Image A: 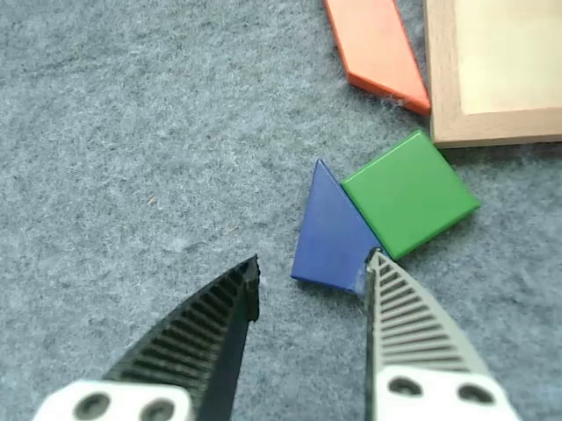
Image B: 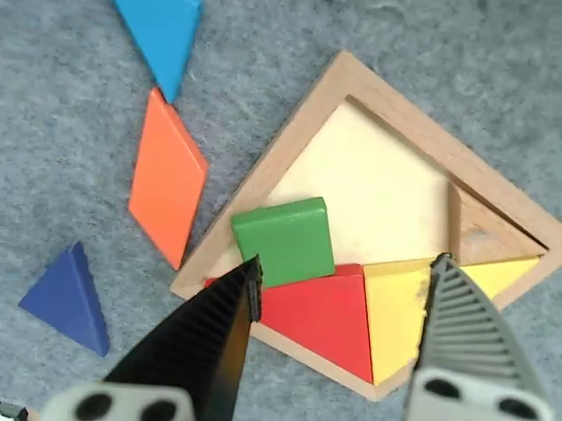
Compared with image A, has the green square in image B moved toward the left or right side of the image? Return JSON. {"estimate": "left"}
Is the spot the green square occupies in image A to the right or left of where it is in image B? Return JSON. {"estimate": "right"}
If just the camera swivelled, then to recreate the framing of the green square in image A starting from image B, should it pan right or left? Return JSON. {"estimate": "left"}
